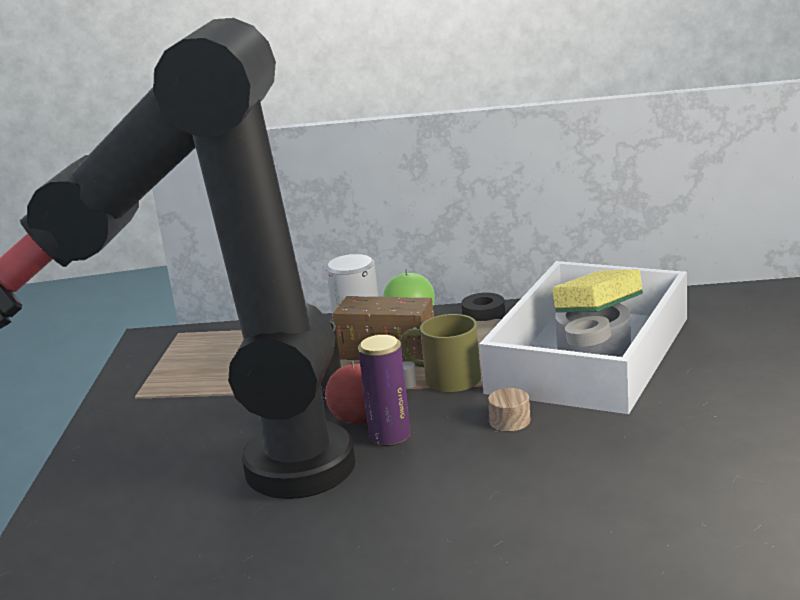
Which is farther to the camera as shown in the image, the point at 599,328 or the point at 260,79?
the point at 599,328

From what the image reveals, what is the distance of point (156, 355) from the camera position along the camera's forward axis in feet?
5.869

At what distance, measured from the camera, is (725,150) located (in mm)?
2080

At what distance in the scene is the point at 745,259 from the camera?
216.1 centimetres

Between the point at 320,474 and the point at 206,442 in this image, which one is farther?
the point at 206,442

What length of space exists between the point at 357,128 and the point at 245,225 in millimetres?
859

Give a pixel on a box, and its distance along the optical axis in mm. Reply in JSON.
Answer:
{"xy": [379, 320], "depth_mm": 1657}

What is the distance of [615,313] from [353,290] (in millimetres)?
386

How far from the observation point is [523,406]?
4.787 ft

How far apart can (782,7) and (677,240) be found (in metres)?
2.368

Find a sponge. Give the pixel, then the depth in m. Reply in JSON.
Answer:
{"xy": [597, 290], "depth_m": 1.587}

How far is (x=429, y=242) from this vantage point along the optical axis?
217.2 centimetres

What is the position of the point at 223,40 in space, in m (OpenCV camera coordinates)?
(-0.180, -0.265, 1.187)

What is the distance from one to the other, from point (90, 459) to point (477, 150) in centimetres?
93.2

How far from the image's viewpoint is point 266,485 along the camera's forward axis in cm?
137.2

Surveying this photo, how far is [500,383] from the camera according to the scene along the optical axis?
154.7 centimetres

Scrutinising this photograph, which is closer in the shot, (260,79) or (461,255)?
(260,79)

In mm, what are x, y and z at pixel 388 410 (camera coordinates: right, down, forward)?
(-14, 137, 1439)

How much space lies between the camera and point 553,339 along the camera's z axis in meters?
1.692
